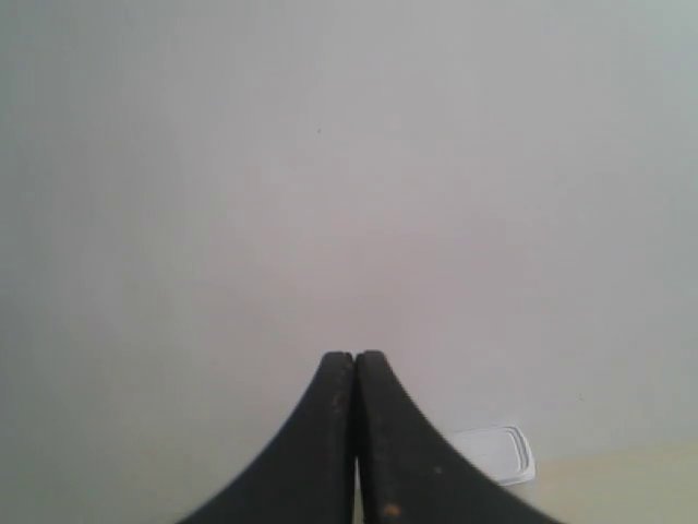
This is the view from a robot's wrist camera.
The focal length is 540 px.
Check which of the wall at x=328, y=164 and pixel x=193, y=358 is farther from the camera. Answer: pixel x=193, y=358
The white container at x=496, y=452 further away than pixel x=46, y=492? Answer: no
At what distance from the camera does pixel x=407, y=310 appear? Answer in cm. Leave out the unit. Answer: 72
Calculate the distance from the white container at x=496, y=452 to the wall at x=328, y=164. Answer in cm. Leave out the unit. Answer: 42
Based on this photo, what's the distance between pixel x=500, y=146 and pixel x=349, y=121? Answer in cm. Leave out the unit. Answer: 18
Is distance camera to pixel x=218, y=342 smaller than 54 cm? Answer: no
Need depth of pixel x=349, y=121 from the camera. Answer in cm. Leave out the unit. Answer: 67
